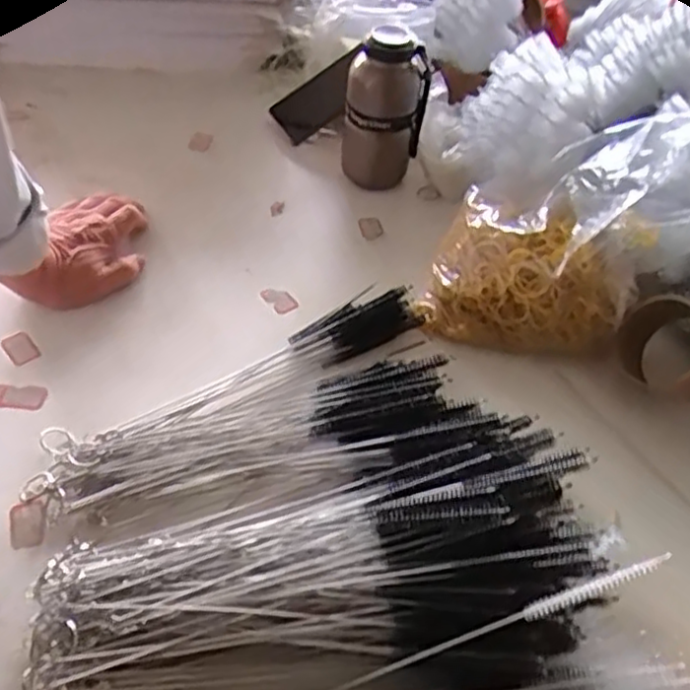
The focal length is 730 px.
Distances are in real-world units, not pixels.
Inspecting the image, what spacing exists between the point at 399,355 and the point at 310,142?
0.354 meters

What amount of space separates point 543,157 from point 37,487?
0.538 metres

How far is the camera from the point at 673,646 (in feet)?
1.562

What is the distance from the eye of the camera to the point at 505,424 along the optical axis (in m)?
0.556

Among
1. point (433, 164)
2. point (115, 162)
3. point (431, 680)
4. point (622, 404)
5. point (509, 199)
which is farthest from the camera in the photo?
point (115, 162)

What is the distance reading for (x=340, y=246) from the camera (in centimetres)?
86.5

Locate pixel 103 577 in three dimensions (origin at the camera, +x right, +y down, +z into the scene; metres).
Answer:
(-0.158, 0.152, 0.481)

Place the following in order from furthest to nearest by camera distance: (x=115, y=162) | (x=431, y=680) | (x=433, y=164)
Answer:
1. (x=115, y=162)
2. (x=433, y=164)
3. (x=431, y=680)

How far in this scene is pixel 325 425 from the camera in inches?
22.66

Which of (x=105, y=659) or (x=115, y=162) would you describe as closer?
(x=105, y=659)

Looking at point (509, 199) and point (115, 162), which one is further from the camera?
point (115, 162)

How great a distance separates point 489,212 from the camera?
72.3cm

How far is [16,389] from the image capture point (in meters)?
0.608

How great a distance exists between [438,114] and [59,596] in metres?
0.650

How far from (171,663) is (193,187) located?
0.666 m

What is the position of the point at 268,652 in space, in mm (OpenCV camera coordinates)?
(-46, 184, 440)

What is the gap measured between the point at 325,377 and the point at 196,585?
9.10 inches

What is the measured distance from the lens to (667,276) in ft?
2.334

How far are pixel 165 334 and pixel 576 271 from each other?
382 mm

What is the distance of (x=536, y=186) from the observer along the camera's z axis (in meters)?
0.702

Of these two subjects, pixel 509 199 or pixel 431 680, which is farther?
pixel 509 199

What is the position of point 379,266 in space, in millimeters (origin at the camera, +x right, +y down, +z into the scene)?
(41, -92, 863)

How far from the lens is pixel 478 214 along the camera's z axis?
71.1 cm
